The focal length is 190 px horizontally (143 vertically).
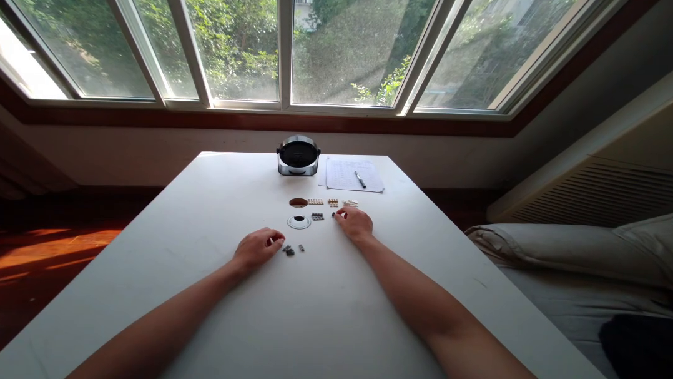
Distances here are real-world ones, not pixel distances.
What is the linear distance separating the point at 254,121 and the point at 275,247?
4.529ft

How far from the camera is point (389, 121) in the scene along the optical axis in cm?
149.4

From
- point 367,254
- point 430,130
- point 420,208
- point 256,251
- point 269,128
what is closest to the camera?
point 256,251

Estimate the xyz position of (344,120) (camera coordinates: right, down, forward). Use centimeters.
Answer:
(4.5, -66.5, 151.0)

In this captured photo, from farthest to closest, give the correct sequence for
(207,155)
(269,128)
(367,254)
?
(269,128) → (207,155) → (367,254)

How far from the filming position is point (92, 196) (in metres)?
1.305

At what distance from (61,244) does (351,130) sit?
8.366 feet

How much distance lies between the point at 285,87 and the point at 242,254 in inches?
47.39

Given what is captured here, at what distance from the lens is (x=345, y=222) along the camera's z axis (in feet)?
1.681

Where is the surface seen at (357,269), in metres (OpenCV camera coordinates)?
(0.046, 0.246, 0.451)

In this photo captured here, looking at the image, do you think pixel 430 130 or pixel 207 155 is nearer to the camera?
pixel 207 155

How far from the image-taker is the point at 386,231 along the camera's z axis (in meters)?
0.559

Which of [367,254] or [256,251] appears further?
[367,254]

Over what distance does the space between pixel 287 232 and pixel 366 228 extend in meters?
0.203

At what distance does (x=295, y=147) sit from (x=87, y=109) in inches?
67.73

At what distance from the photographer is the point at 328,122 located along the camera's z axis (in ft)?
4.966

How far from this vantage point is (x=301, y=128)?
5.250 ft

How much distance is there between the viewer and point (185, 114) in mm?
1177

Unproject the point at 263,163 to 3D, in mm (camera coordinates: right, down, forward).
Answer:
(-327, -154, 831)

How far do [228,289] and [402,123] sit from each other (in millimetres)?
1613

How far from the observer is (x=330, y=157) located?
94.2 centimetres

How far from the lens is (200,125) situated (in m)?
1.324

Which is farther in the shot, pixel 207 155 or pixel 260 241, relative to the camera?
pixel 207 155
